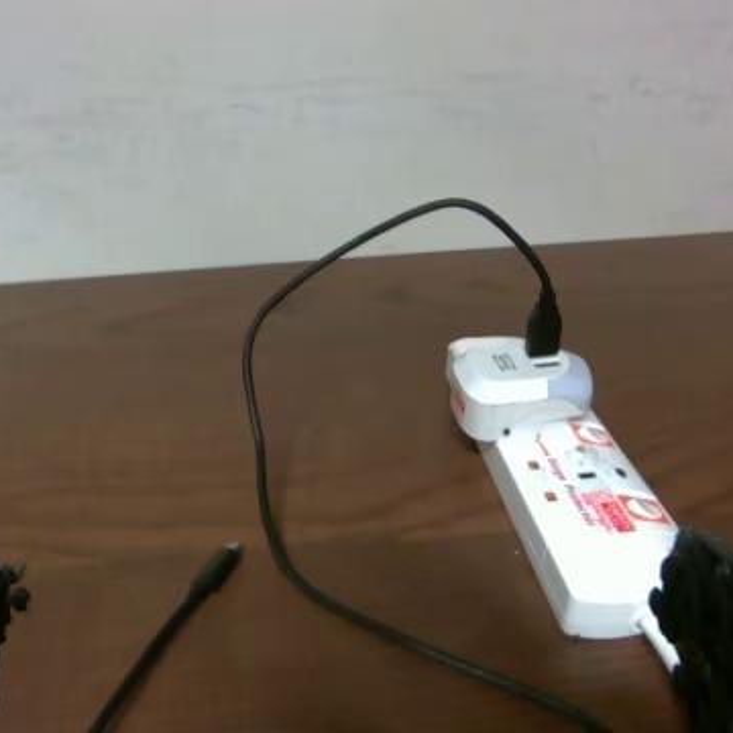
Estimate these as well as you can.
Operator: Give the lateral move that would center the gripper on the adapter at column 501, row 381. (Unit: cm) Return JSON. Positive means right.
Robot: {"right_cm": 9.4}
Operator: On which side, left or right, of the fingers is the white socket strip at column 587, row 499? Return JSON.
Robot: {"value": "right"}
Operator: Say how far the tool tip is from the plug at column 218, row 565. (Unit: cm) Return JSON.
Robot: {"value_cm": 22.4}
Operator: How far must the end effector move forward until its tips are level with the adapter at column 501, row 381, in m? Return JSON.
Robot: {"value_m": 0.231}
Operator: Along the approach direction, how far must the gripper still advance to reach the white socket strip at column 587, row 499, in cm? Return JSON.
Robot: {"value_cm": 17.9}
